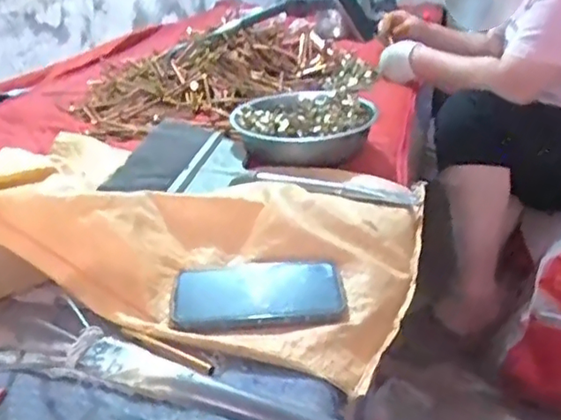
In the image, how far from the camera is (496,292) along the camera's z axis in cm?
106.5

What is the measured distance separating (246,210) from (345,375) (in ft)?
0.747

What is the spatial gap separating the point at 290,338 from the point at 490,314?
2.250 ft

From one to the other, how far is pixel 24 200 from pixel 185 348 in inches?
8.61

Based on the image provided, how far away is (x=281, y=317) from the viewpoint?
545mm

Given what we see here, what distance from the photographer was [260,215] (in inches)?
25.75

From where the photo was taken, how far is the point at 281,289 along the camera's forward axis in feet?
1.836

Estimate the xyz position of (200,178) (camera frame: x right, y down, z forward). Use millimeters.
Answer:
(-104, -41, 773)

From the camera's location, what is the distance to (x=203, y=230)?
0.651 metres

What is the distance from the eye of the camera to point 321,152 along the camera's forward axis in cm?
82.3

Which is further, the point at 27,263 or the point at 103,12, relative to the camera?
the point at 103,12

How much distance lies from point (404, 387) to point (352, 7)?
101.6cm

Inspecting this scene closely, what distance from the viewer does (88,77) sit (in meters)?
1.393

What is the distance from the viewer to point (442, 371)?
1138mm

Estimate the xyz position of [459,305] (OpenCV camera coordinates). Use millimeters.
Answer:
(329, 176, 1098)

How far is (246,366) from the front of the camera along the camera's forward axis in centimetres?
50.4

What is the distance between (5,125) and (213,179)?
1.629ft

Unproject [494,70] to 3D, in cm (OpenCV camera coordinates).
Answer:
(38.8, -25.4, 108.0)

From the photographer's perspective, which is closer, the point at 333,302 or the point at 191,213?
the point at 333,302

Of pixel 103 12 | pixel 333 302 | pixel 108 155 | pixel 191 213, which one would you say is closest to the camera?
pixel 333 302

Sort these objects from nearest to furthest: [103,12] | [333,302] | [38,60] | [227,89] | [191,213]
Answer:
[333,302] < [191,213] < [227,89] < [38,60] < [103,12]

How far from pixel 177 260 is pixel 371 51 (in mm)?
813
